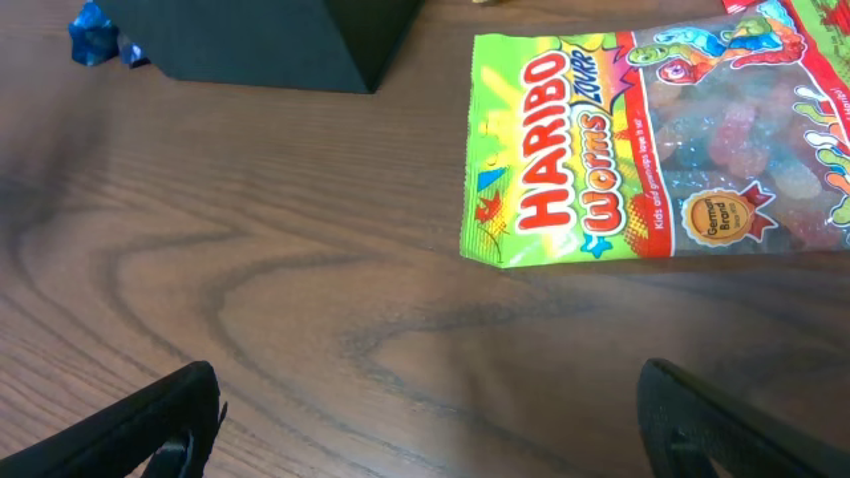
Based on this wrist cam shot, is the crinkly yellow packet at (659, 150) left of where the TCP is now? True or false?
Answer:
false
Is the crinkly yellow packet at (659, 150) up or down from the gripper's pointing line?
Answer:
Move up.
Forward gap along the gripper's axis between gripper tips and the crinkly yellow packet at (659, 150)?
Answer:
Roughly 0.119 m ahead of the tips.
